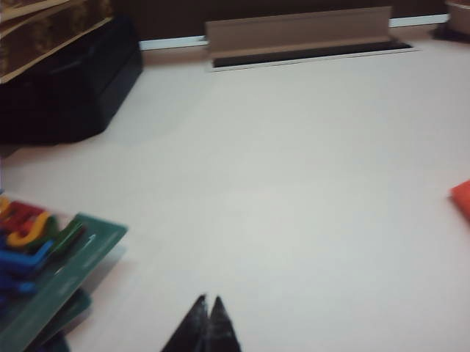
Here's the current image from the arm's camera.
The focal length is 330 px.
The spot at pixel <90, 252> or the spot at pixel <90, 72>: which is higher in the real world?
The spot at pixel <90, 72>.
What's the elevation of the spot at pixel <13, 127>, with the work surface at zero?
Approx. 2.6 cm.
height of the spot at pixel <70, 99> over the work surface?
Approx. 5.2 cm.
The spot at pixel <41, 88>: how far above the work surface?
Approx. 7.0 cm.
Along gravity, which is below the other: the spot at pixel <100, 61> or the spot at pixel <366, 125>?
The spot at pixel <366, 125>.
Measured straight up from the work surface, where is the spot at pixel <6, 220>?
Approx. 3.9 cm.
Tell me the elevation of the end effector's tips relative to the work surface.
Approx. 11.7 cm.
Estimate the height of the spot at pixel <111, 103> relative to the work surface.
Approx. 2.0 cm.
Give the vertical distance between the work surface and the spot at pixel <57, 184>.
Approx. 0.0 cm.
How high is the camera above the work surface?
Approx. 20.5 cm.
